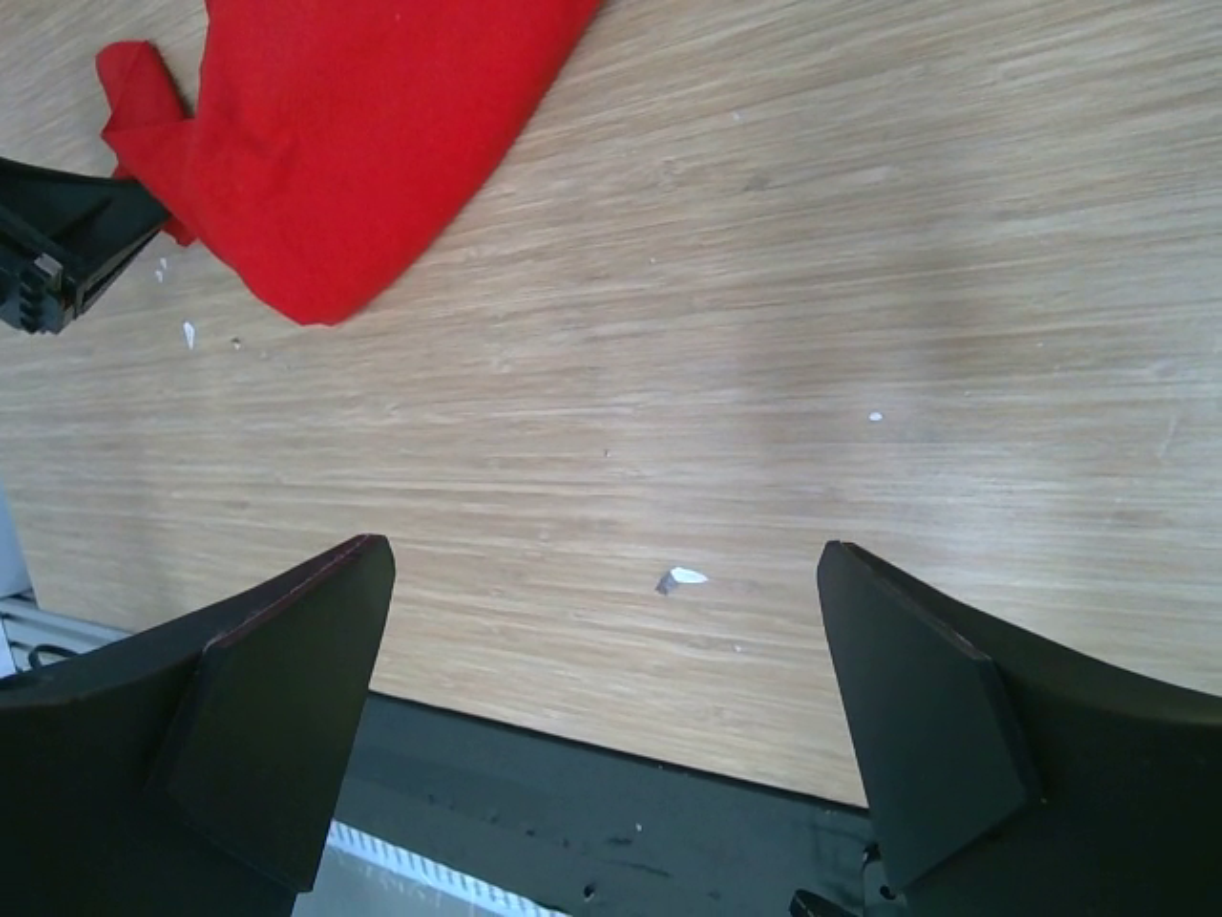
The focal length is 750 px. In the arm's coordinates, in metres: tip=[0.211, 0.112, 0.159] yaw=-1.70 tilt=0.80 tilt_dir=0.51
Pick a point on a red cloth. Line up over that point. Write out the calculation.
Red cloth: pixel (350, 125)
Spot straight below the gripper: (819, 419)
Gap right in the image ≈ -0.198 m
Gap up in the image ≈ 0.109 m
Image right, in the arm's axes = (cos(yaw), sin(yaw)) = (cos(-1.70), sin(-1.70)) = (-0.129, -0.992)
Image up, in the arm's axes = (-sin(yaw), cos(yaw)) = (0.992, -0.129)
Move = gap right * image right + gap up * image up = -0.198 * (-0.129, -0.992) + 0.109 * (0.992, -0.129) = (0.134, 0.182) m
New position = tip + move = (0.211, 0.112) + (0.134, 0.182) = (0.345, 0.294) m
Length of the move = sqrt(0.134^2 + 0.182^2) = 0.226 m
Lined up before the move (within 0.02 m)? 0.226 >= 0.02, so no
